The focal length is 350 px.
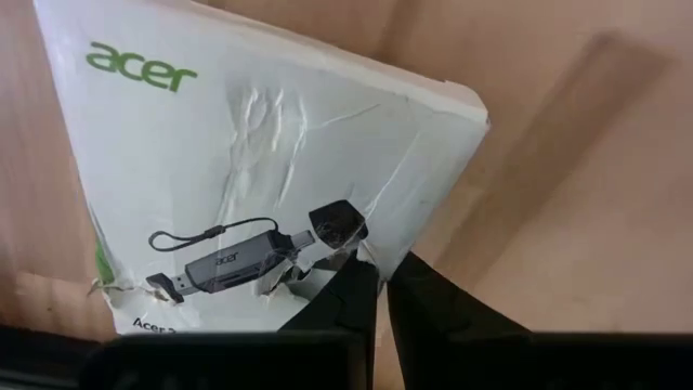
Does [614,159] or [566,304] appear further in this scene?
[566,304]

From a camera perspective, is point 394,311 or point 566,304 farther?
point 566,304

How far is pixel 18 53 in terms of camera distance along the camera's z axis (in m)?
0.09

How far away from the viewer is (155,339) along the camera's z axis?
0.03 meters

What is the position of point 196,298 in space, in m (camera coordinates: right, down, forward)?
(-0.047, 0.031, 0.107)

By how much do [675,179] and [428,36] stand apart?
0.09m

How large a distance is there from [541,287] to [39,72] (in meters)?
0.17

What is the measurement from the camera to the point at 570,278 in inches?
4.97

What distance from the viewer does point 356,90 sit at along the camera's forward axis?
6.6 centimetres

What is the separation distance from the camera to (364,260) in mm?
91

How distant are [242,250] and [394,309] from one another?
4.4 cm

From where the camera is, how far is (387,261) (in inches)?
3.59

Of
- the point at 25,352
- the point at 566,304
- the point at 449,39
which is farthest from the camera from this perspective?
the point at 25,352

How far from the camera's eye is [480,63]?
8.6 cm

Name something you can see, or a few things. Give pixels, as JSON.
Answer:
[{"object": "white printed card", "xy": [248, 163]}]

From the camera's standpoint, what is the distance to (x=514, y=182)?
107 millimetres

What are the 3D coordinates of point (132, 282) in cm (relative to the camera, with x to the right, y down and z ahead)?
(-6.8, 2.7, 11.0)
